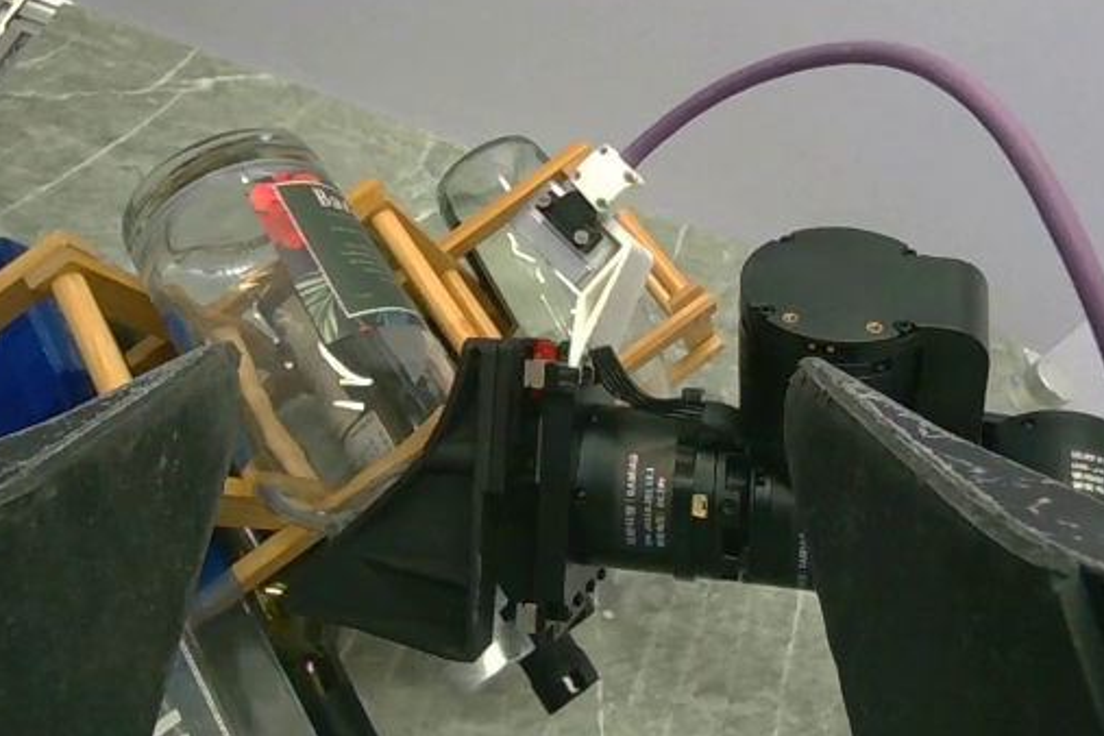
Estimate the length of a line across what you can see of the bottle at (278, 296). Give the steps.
Real span ≈ 15.1 cm
Edge pixels: (184, 151), (380, 455)
Span in pixels = √((380 − 184)² + (455 − 151)²) = 362 px
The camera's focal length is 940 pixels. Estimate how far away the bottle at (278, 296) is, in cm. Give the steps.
Distance from the camera = focal length × real span / span in pixels = 940 × 15.1 / 362 = 39.2 cm
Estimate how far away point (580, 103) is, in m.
0.901
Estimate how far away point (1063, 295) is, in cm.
108.1
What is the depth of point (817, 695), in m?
0.677
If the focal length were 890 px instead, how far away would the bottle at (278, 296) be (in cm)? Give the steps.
Distance from the camera = focal length × real span / span in pixels = 890 × 15.1 / 362 = 37.1 cm
